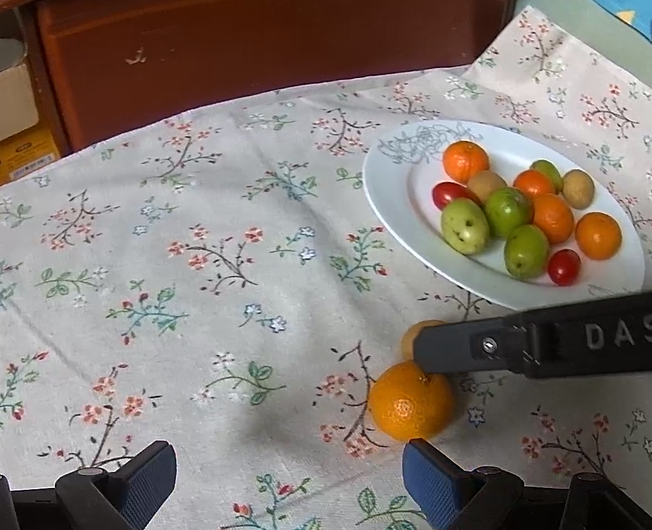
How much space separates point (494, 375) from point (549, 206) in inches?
4.57

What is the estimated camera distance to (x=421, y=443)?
0.131 metres

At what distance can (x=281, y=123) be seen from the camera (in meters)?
0.339

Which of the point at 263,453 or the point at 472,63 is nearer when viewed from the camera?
the point at 263,453

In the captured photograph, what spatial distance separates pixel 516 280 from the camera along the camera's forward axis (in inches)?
9.59

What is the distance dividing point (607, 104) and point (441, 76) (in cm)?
16.3

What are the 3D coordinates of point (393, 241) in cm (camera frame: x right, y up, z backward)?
(3.9, 1.4, -26.9)

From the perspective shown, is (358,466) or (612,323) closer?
(612,323)

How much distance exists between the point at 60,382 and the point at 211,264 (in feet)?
0.336

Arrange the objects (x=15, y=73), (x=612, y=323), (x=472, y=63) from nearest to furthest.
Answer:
1. (x=612, y=323)
2. (x=15, y=73)
3. (x=472, y=63)

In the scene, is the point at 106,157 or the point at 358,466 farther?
the point at 106,157

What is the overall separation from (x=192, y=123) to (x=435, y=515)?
1.044ft

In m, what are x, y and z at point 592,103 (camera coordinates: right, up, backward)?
(0.252, 0.162, -0.369)

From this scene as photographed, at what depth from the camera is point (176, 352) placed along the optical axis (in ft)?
0.680

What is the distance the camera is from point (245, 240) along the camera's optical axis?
0.852ft

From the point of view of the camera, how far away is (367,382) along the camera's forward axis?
7.98 inches

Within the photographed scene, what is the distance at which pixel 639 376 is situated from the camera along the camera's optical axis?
213mm

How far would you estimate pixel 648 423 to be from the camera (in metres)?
0.191

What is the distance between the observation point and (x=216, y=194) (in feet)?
0.942

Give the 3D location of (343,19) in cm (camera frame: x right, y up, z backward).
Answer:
(1.7, 20.8, -35.1)

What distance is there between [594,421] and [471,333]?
104 millimetres

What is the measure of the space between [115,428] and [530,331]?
0.167 m

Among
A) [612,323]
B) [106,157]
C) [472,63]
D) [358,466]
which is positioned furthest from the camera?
[472,63]
